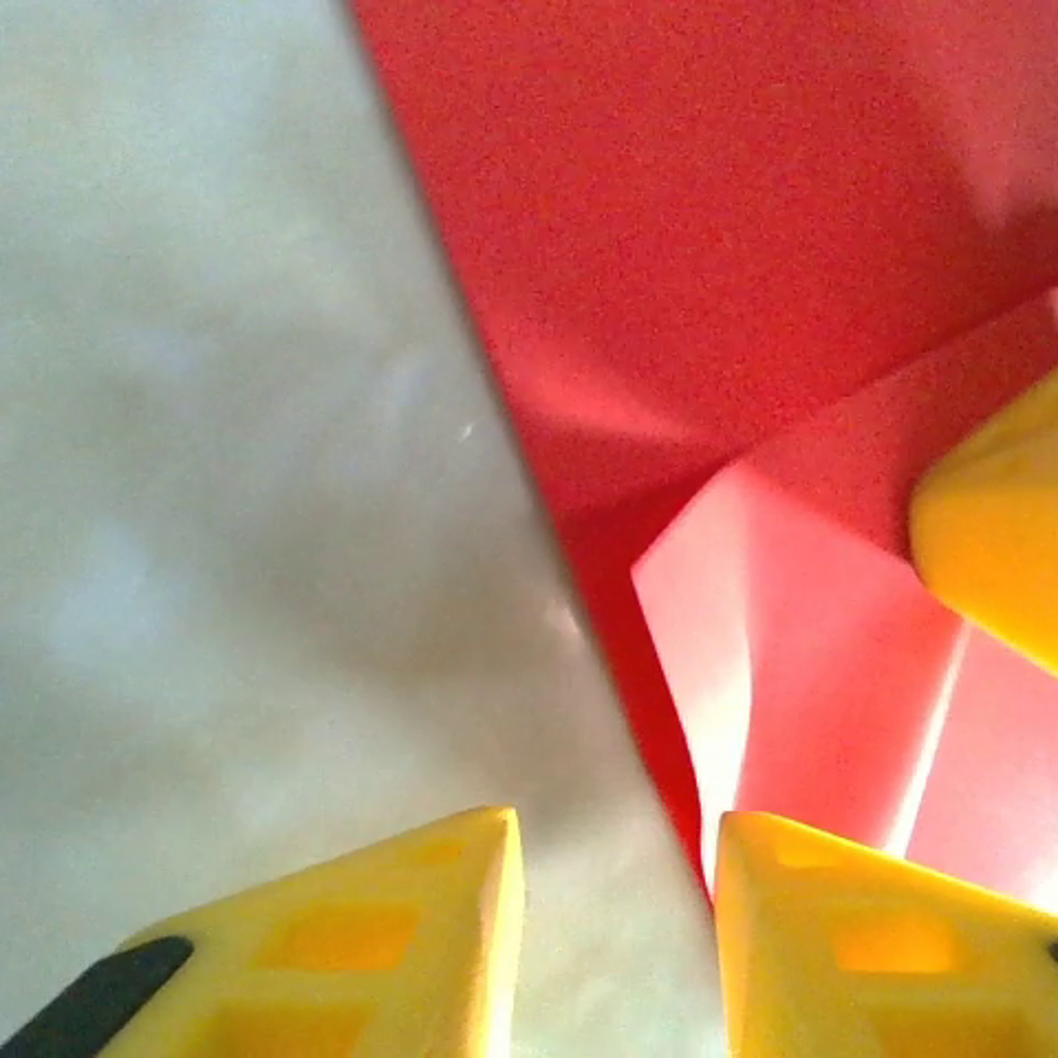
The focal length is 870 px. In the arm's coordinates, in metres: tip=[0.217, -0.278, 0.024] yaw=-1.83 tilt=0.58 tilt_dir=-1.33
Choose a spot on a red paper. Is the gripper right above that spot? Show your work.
Red paper: at (765, 243)
Going straight down, the gripper lands at: (563, 799)
Gap right in the picture ~ 0.026 m
Gap up in the picture ~ 0.066 m
Picture right, in the arm's axes = (cos(yaw), sin(yaw)) = (cos(-1.83), sin(-1.83)) = (-0.256, -0.967)
Picture up, in the arm's axes = (-sin(yaw), cos(yaw)) = (0.967, -0.256)
Move = gap right * picture right + gap up * picture up = 0.026 * (-0.256, -0.967) + 0.066 * (0.967, -0.256) = (0.057, -0.042) m
New position = tip + move = (0.217, -0.278) + (0.057, -0.042) = (0.274, -0.320) m
Distance to move = sqrt(0.057**2 + (-0.042)**2) = 0.071 m
Lined up (within 0.02 m)? 0.071 >= 0.02, so no
